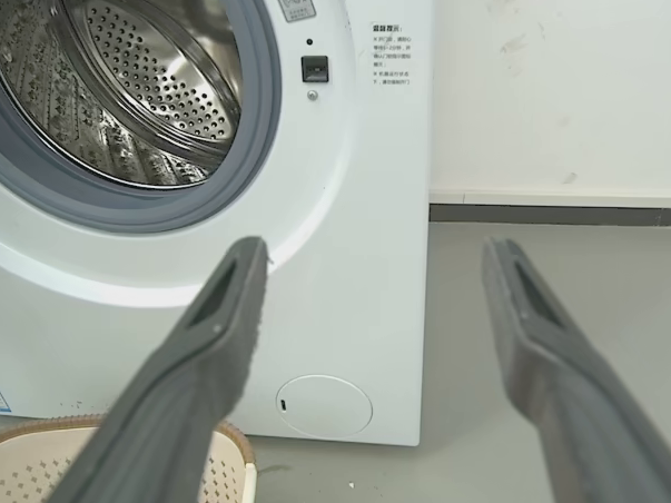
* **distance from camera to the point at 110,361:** 65.9 centimetres
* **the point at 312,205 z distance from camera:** 52.1 centimetres
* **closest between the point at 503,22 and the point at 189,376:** the point at 189,376
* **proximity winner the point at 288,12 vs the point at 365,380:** the point at 288,12
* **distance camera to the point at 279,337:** 60.0 centimetres
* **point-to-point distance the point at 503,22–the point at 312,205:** 62.6 centimetres
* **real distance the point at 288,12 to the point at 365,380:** 38.9 centimetres
